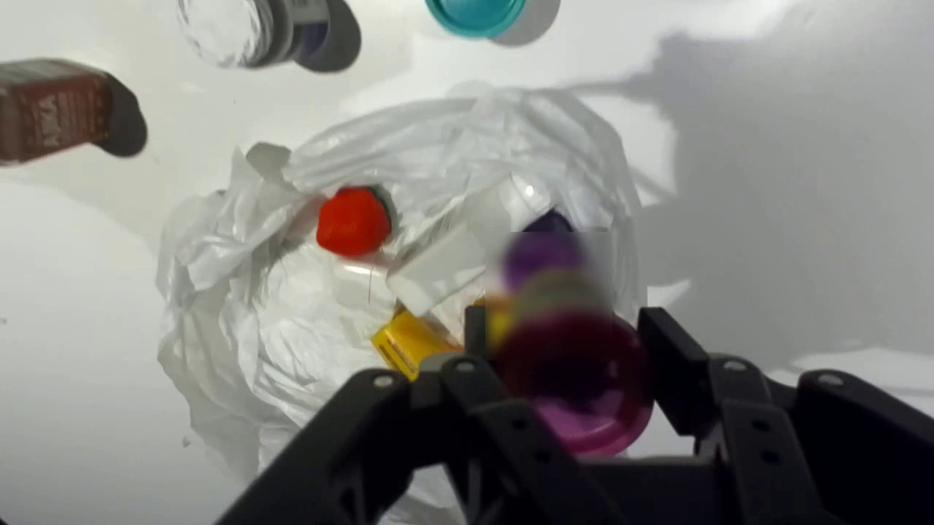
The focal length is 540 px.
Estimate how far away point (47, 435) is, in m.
0.517
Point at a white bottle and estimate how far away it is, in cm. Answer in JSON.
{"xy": [435, 267], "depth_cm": 31.7}
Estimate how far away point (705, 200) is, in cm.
33.6
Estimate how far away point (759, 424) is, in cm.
9.6
